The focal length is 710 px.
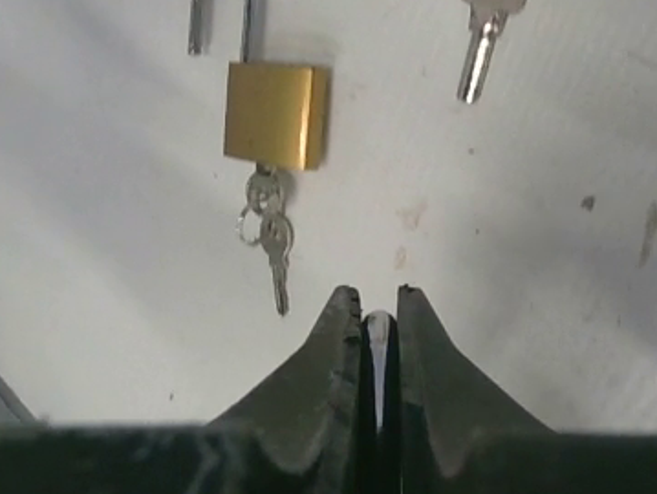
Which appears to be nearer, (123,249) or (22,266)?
(123,249)

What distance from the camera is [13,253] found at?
35.9cm

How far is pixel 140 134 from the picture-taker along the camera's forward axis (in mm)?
282

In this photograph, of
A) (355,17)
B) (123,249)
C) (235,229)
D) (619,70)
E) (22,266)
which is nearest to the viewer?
(619,70)

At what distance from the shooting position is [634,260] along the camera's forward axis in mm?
167

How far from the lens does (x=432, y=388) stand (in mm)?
91

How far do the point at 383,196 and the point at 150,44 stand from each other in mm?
118

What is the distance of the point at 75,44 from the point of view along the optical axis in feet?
0.986

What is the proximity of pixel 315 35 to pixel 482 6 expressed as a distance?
5.9cm

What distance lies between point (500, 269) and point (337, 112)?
70 millimetres

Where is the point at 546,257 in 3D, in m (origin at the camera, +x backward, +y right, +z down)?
(-0.182, 0.057, 0.003)

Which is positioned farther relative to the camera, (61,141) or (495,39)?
(61,141)

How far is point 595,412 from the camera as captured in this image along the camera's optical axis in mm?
180

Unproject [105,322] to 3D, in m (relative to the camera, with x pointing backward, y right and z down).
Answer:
(-0.317, -0.095, 0.032)

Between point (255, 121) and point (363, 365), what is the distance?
0.137 meters

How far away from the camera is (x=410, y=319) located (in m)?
0.121

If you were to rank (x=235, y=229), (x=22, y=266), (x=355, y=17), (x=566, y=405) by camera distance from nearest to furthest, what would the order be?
(x=566, y=405) → (x=355, y=17) → (x=235, y=229) → (x=22, y=266)

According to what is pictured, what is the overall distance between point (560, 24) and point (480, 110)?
0.030 metres

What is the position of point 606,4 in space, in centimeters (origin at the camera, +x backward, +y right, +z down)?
(-16.2, 6.6, -5.8)

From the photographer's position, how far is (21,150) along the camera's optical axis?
340mm

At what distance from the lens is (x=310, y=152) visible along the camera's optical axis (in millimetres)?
217

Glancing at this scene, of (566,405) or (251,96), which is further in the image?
(251,96)

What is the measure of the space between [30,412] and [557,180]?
30.6cm
